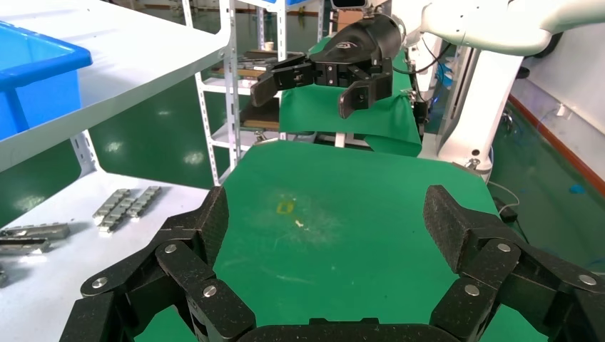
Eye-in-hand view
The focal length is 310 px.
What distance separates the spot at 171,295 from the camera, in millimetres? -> 106 mm
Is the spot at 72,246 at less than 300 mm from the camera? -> No
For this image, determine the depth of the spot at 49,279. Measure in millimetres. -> 535 mm
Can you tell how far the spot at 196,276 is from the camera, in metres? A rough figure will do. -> 0.09 m
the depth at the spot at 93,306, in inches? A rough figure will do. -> 3 in
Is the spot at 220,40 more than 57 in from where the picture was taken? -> No
